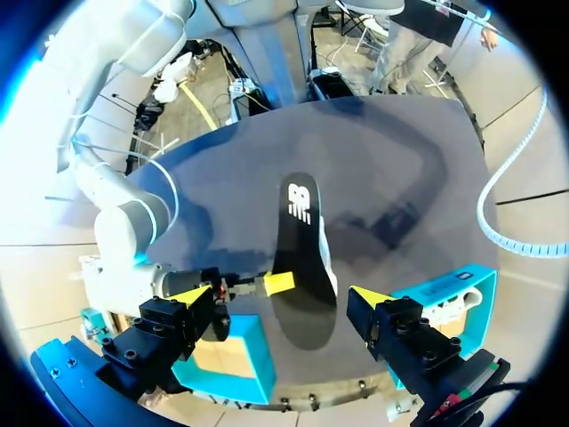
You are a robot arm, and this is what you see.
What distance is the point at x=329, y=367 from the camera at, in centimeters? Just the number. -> 47.9
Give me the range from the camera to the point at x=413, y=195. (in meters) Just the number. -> 0.465
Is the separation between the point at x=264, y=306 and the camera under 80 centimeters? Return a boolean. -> true
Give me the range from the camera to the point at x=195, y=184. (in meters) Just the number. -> 0.600
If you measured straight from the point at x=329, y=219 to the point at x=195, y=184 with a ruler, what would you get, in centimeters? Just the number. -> 46.0
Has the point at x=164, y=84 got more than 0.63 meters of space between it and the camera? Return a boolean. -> true
